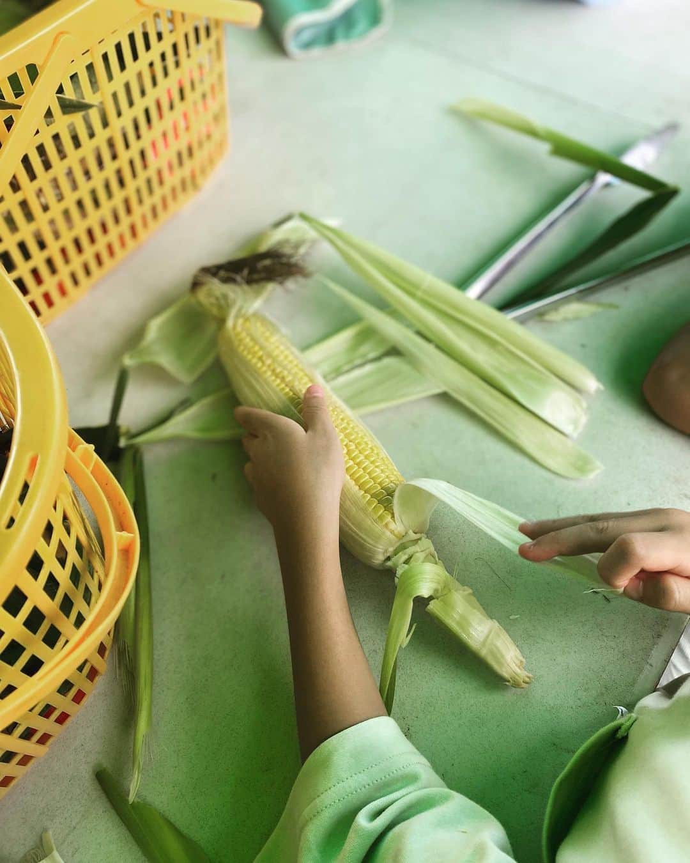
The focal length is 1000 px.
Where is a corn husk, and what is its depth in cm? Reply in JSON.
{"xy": [142, 631], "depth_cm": 52.6}
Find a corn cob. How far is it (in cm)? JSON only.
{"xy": [363, 483], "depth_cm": 52.9}
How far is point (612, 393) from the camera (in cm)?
61.8
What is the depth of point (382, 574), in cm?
55.0
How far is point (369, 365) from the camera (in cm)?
61.9
